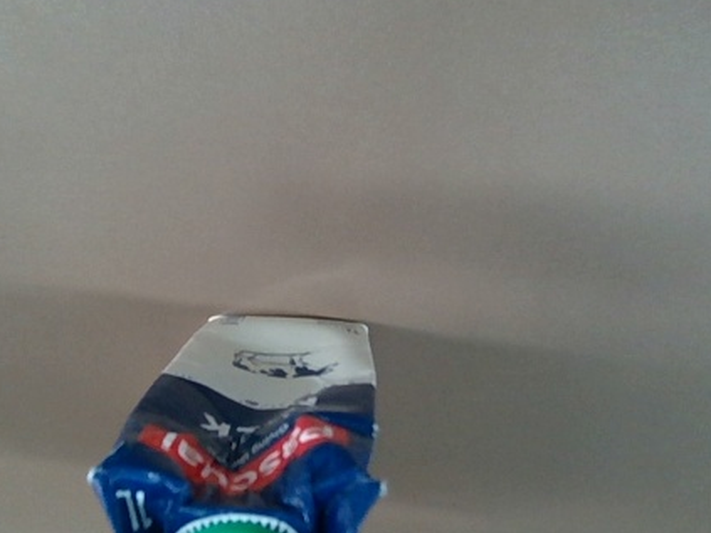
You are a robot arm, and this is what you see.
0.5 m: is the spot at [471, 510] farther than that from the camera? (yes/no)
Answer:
no
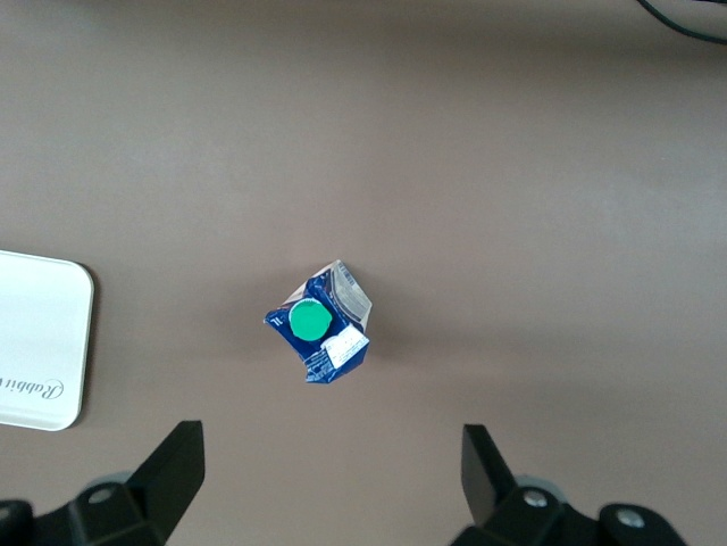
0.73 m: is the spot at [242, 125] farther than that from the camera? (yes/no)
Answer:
no
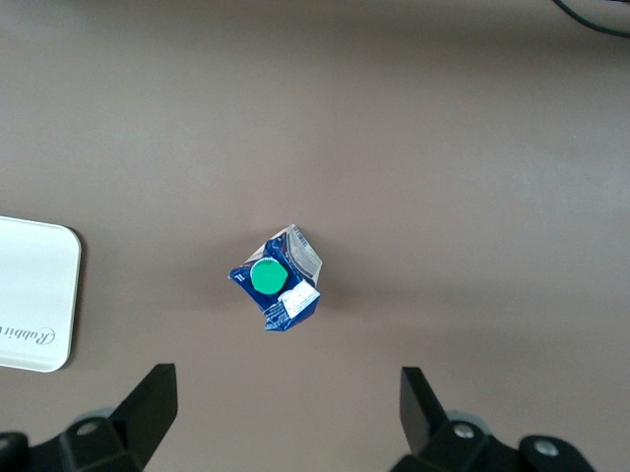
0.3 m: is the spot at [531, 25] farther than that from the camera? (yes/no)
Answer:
yes
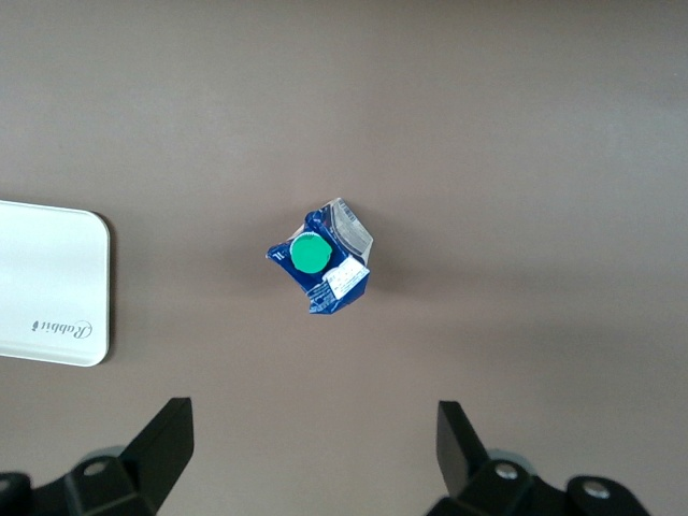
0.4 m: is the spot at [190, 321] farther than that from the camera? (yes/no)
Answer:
yes
